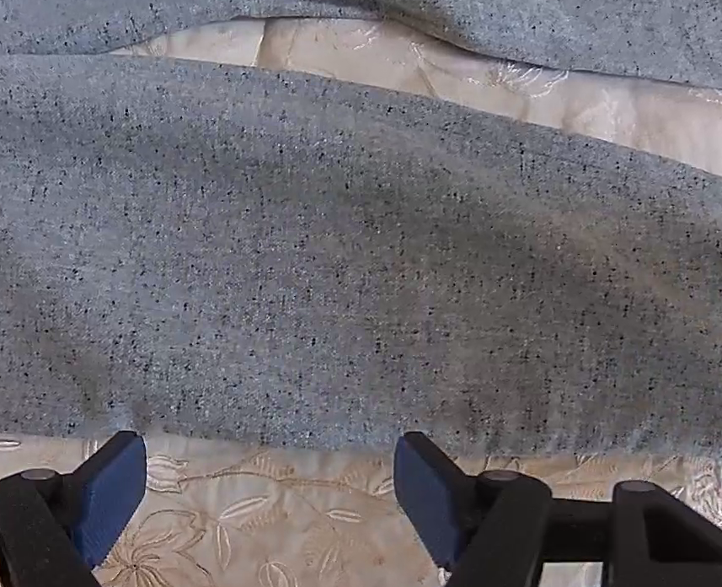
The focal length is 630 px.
**If I'm looking through this camera, how far away is the spot at [694, 132] in cm? A rough figure will do.**
29 cm

**Taking the spot at [265, 408] as the closer one, how much farther is the spot at [56, 14] in cm? A rough figure will do.**
4 cm

**What depth does the camera see the spot at [416, 40] at in cm? A rough figure will do.**
29 cm

**Let me know the depth of the spot at [495, 104]. Answer in cm. A rough figure will do.**
28 cm

**is the spot at [604, 253] more distant from the lens than the spot at [663, 64]
(Y/N)**
N

